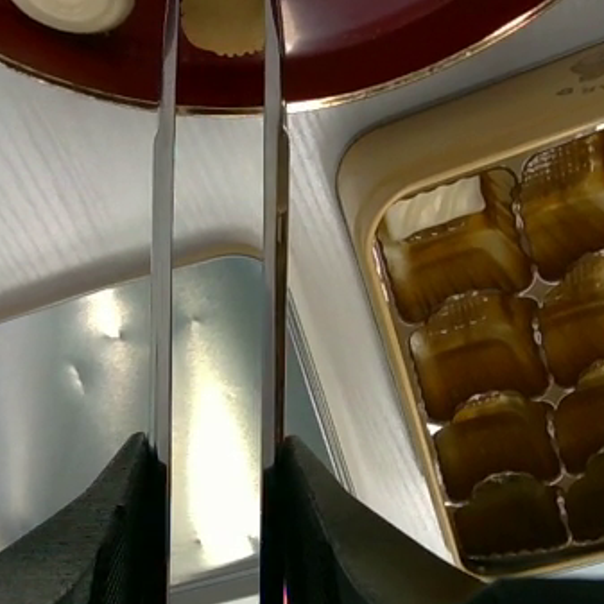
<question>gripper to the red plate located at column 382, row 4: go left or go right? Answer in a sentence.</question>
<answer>I'd say right.</answer>
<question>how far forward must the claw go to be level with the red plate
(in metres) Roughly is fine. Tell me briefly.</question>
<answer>Something like 0.14 m.</answer>
